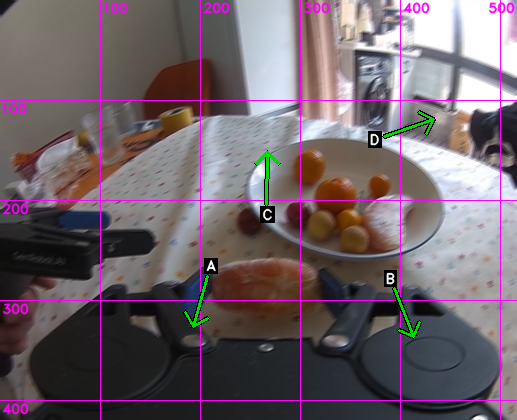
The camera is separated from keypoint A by 6.2 centimeters.
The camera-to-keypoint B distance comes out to 5.1 centimeters.
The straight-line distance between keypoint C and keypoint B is 35.6 centimeters.
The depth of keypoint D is 201.3 centimeters.
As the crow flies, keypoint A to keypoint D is 289.5 centimeters.
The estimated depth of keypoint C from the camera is 37.9 centimeters.
